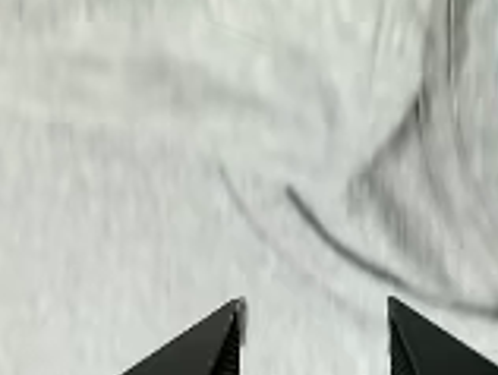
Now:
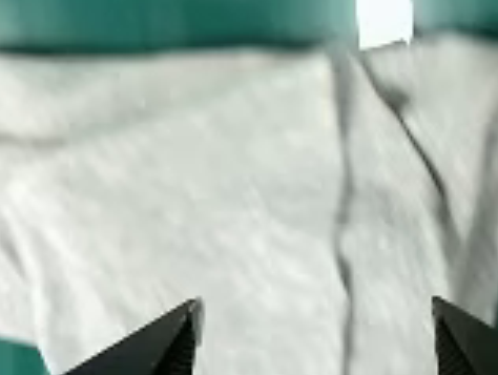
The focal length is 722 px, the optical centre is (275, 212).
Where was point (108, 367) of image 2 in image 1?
on the gripper
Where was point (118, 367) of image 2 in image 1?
on the gripper
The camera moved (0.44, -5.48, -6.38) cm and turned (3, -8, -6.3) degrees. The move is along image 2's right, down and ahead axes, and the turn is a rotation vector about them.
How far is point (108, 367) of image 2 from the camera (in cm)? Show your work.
Same point in image 1: it moves with the camera, so can't triangulate
Estimated depth ≈ 12.6 cm
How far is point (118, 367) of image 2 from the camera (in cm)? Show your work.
Same point in image 1: it moves with the camera, so can't triangulate
Estimated depth ≈ 12.7 cm
